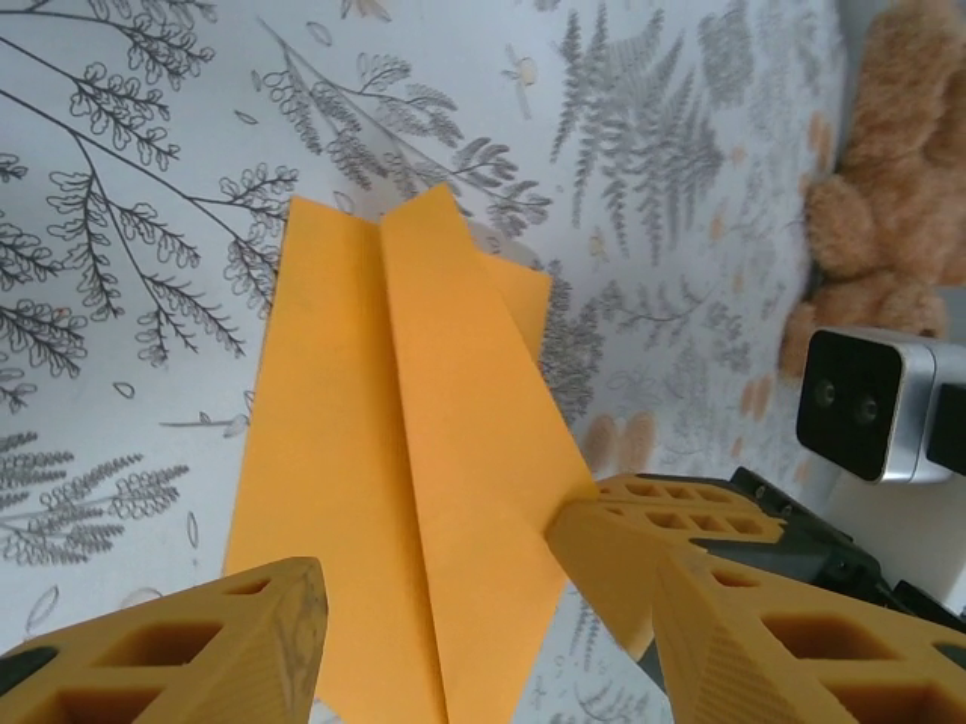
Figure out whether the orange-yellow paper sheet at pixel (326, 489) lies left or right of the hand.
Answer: Left, that's it.
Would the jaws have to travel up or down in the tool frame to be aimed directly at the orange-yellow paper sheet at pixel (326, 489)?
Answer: The gripper should go down.
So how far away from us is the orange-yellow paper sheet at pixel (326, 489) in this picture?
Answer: Approximately 6.2 inches.
